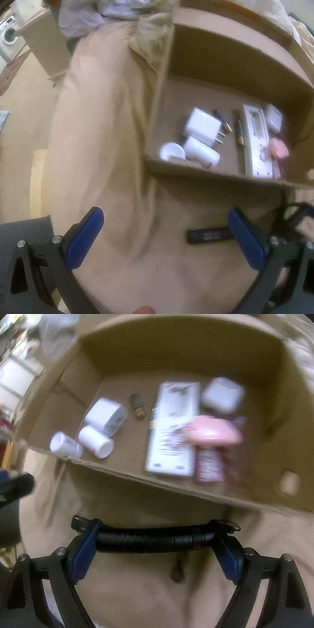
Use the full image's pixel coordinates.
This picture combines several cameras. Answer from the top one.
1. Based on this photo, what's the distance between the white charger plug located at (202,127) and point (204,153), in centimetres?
3.5 centimetres
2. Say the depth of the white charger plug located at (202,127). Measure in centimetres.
18.6 centimetres
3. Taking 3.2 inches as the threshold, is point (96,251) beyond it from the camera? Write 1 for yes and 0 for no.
1
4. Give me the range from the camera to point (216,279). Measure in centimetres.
15.4 centimetres
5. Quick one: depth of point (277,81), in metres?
0.169 metres
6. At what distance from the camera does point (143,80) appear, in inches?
9.1 inches
